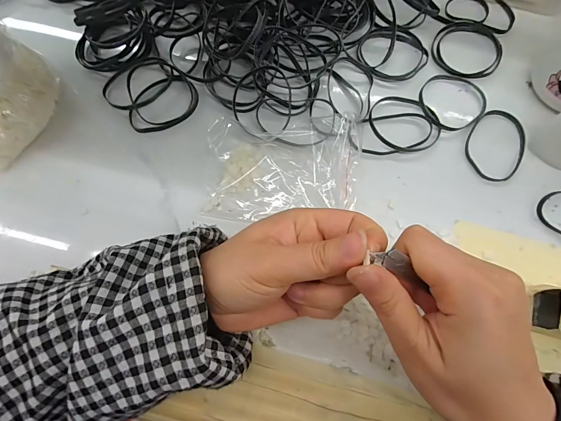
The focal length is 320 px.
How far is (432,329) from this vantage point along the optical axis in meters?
0.162

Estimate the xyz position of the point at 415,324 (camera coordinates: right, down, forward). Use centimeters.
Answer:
(6.8, 5.7, 16.1)

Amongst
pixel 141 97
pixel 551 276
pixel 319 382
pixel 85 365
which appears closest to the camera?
pixel 85 365

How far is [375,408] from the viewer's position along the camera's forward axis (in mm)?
228

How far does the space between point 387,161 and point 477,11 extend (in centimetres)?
19.1

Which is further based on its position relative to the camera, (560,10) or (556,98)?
(560,10)

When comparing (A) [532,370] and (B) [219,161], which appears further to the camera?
(B) [219,161]

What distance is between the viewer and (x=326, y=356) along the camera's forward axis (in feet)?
0.783

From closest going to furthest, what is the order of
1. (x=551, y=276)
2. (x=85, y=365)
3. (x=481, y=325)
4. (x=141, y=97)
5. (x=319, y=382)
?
(x=481, y=325)
(x=85, y=365)
(x=319, y=382)
(x=551, y=276)
(x=141, y=97)

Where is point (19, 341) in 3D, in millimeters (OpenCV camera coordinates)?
(-152, 76, 187)

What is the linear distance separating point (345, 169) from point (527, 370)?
0.177m

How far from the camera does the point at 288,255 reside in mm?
171

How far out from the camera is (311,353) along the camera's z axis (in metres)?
0.240

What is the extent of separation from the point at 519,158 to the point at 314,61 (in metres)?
0.203

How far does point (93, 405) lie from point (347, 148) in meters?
0.249

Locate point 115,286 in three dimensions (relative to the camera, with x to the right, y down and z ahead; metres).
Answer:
(-0.098, 0.045, 0.192)

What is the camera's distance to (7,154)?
271 millimetres

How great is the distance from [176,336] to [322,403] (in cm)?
11.9

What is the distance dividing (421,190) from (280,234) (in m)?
0.149

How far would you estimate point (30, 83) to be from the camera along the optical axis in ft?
0.870

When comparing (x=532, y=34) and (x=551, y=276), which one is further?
(x=532, y=34)

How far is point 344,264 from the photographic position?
0.541 feet

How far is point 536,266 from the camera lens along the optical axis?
0.255m
